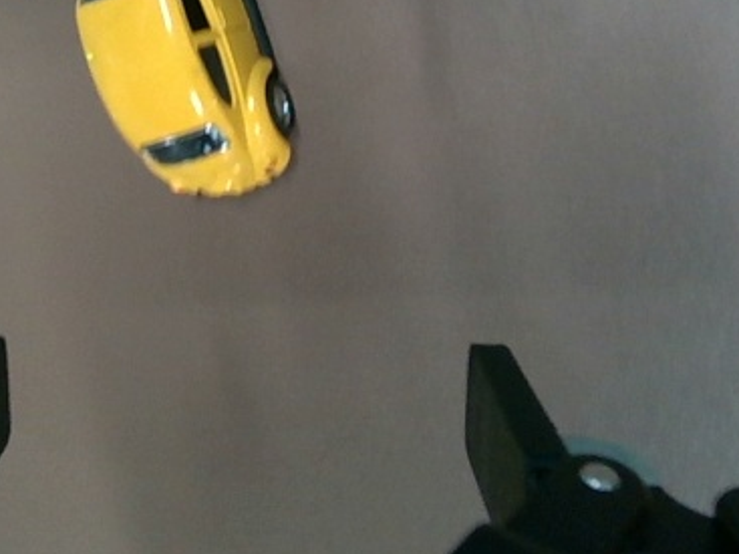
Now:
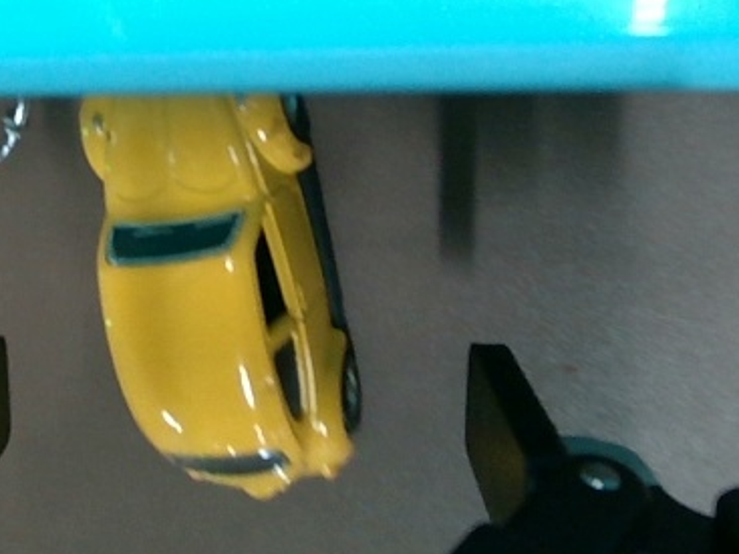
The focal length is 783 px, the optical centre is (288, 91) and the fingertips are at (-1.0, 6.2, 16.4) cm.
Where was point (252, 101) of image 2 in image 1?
out of view
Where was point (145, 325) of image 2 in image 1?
[110, 39]
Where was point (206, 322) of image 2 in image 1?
[148, 28]
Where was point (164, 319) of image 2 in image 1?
[121, 31]
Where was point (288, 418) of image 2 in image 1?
[217, 96]
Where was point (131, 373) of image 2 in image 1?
[103, 81]
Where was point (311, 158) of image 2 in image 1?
out of view
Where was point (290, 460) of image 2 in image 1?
[230, 139]
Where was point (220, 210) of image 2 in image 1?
out of view
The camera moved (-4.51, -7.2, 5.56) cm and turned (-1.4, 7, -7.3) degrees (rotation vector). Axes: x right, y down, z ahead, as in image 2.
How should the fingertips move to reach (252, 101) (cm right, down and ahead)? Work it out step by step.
Match in image 1: out of view, so can't triangulate
Depth by eye ≈ 15.8 cm
Right of the camera = (x − centre x) × depth / focal length = (252 − 288) × 15.8 / 783 = -0.7 cm
Down from the camera = (y − centre y) × depth / focal length = (101 − 91) × 15.8 / 783 = 0.2 cm
Offset = (right, down, depth) − fingertips = (-0.7, 0.2, 15.8) − (-1.0, 6.2, 16.4) = (0.3, -6.0, -0.6) cm
Between the fingers? no
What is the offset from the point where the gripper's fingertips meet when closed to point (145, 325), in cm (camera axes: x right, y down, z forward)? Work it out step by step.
Match in image 1: (110, 39)
Lens distortion: small
With the camera's turn undone = (110, 39) rotated by (1.4, -7, 7.3) degrees = (15, -12)
Disparity in y = -12 − 325 = -337 px
Pixels from centre = -12 − 91 = -103 px
Depth = (focal length × move down − pixels from centre × move ahead) / disparity = (783 × (-7.2) − (-103) × 5.56) / (-337) = (-5637.6 − (-572.68)) / (-337) = -5064.92 / (-337) = 15.0 cm
Right of the camera = (x − centre x) × depth / focal length = (145 − 288) × 15.0 / 783 = -2.7 cm
Down from the camera = (y − centre y) × depth / focal length = (325 − 91) × 15.0 / 783 = 4.5 cm
Offset = (right, down, depth) − fingertips = (-2.7, 4.5, 15.0) − (-1.0, 6.2, 16.4) = (-1.7, -1.7, -1.4) cm
Between the fingers? no
